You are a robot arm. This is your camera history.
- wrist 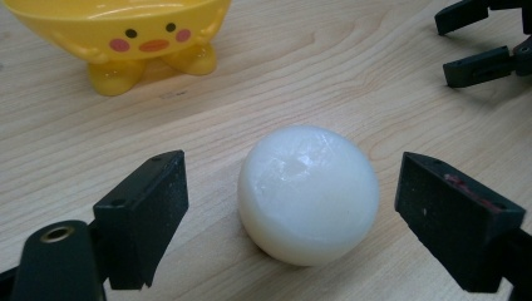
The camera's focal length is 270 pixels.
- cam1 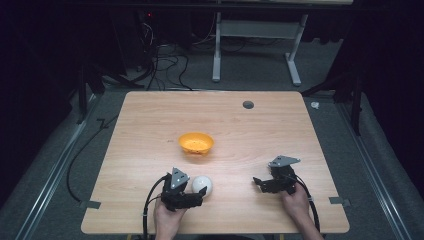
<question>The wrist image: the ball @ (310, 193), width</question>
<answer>6.2cm</answer>
